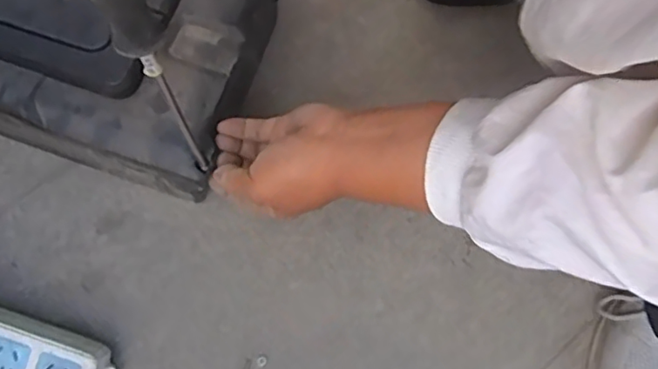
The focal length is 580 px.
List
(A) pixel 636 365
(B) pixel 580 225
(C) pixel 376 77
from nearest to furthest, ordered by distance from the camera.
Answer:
1. (B) pixel 580 225
2. (A) pixel 636 365
3. (C) pixel 376 77

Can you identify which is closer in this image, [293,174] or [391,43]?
[293,174]

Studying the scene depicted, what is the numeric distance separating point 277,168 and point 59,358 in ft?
0.78

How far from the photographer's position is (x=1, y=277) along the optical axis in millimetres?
490

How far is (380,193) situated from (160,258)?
242mm

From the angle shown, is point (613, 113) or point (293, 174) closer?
point (613, 113)

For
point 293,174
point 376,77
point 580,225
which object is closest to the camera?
point 580,225

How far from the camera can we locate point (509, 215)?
10.89 inches

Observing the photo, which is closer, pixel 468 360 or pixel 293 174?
pixel 293 174

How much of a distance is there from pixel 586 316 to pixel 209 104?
1.232 ft

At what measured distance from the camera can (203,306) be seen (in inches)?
19.74

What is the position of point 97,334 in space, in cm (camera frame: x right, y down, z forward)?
(-19.6, 12.6, 48.7)

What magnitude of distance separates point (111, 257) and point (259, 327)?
0.14 metres

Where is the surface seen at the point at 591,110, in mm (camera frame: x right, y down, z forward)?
(116, -34, 263)

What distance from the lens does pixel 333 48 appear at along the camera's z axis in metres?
0.57

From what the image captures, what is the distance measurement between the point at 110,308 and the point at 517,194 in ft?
1.20

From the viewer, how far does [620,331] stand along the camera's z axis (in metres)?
0.51

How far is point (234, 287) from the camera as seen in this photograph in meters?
0.51

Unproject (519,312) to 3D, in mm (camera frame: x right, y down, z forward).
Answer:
(166, 111, 529)

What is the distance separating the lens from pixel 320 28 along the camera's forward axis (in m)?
0.57

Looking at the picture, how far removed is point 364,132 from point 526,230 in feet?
0.39

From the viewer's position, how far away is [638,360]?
495 millimetres

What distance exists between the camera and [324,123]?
37.7cm
